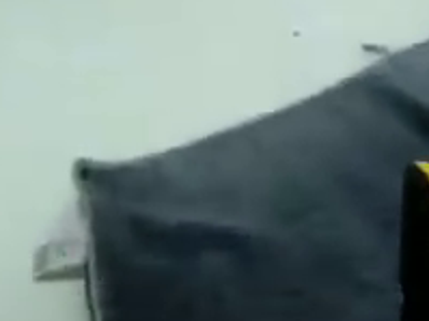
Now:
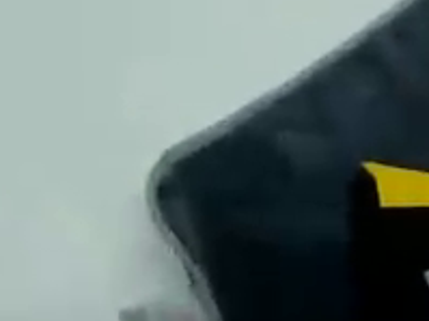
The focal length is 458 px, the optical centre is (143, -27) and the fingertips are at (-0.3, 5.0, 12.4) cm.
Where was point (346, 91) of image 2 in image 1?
[224, 150]
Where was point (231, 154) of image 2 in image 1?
[137, 170]
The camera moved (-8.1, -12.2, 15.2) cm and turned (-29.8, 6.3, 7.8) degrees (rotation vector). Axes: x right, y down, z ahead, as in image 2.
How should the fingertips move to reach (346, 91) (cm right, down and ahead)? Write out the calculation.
Same point in image 1: (224, 150)
Lens distortion: noticeable, but triangulation still works here
With the camera's turn undone = (224, 150) rotated by (29.8, -6.3, -7.8) degrees = (175, -105)
Shift in y = -105 - 91 = -196 px
Pixels from centre = -105 - (-27) = -78 px
Depth = (focal length × move down - pixels from centre × move ahead) / shift = (458 × (-12.2) - (-78) × 15.2) / (-196) = (-5587.6 - (-1185.6)) / (-196) = -4402 / (-196) = 22.5 cm
Right of the camera ≈ 10.9 cm
Down from the camera ≈ 6.4 cm
Offset = (right, down, depth) - fingertips = (10.9, 6.4, 22.5) - (-0.3, 5.0, 12.4) = (11.2, 1.4, 10.1) cm
Between the fingers? no
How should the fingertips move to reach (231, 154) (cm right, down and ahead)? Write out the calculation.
Same point in image 1: (137, 170)
Lens distortion: noticeable, but triangulation still works here
With the camera's turn undone = (137, 170) rotated by (29.8, -6.3, -7.8) degrees = (97, -76)
Shift in y = -76 - 154 = -230 px
Pixels from centre = -76 - (-27) = -49 px
Depth = (focal length × move down - pixels from centre × move ahead) / shift = (458 × (-12.2) - (-49) × 15.2) / (-230) = (-5587.6 - (-744.8)) / (-230) = -4842.8 / (-230) = 21.1 cm
Right of the camera ≈ 4.3 cm
Down from the camera ≈ 8.9 cm
Offset = (right, down, depth) - fingertips = (4.3, 8.9, 21.1) - (-0.3, 5.0, 12.4) = (4.6, 3.9, 8.7) cm
Between the fingers? no
